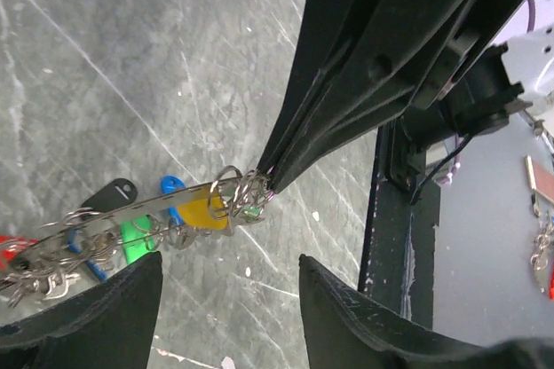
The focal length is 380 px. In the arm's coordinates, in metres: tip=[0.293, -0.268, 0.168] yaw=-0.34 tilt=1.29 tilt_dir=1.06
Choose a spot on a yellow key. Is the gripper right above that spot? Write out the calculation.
Yellow key: pixel (196, 216)
Where the gripper would land: (127, 297)
Offset right in the image: about -0.001 m
Offset up in the image: about 0.026 m
Image right, in the arm's axes = (cos(yaw), sin(yaw)) = (cos(-0.34), sin(-0.34)) = (0.943, -0.333)
Image up, in the arm's axes = (-sin(yaw), cos(yaw)) = (0.333, 0.943)
Move = offset right * image right + offset up * image up = -0.001 * (0.943, -0.333) + 0.026 * (0.333, 0.943) = (0.008, 0.025) m
Goal = tip + move = (0.293, -0.268) + (0.008, 0.025) = (0.301, -0.243) m
Distance to move = sqrt(0.008^2 + 0.025^2) = 0.026 m
Lined up (within 0.02 m)? 0.026 >= 0.02, so no
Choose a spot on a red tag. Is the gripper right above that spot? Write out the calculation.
Red tag: pixel (0, 255)
Where the gripper would land: (127, 297)
Offset right in the image: about -0.083 m
Offset up in the image: about 0.017 m
Image right, in the arm's axes = (cos(yaw), sin(yaw)) = (cos(-0.34), sin(-0.34)) = (0.943, -0.333)
Image up, in the arm's axes = (-sin(yaw), cos(yaw)) = (0.333, 0.943)
Move = offset right * image right + offset up * image up = -0.083 * (0.943, -0.333) + 0.017 * (0.333, 0.943) = (-0.073, 0.044) m
Goal = tip + move = (0.293, -0.268) + (-0.073, 0.044) = (0.220, -0.224) m
Distance to move = sqrt((-0.073)^2 + 0.044^2) = 0.085 m
Lined up (within 0.02 m)? 0.085 >= 0.02, so no
